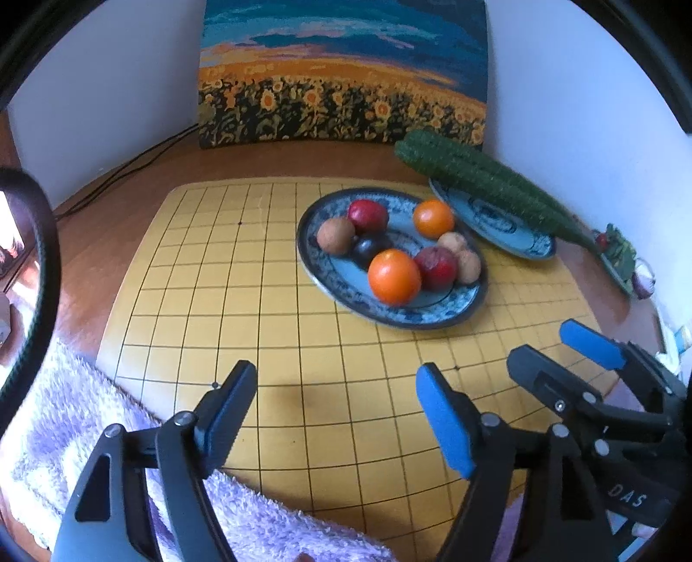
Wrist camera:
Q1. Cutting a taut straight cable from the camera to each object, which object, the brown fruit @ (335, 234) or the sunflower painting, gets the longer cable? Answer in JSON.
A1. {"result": "the sunflower painting"}

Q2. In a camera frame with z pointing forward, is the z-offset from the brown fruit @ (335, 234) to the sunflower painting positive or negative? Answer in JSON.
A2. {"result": "positive"}

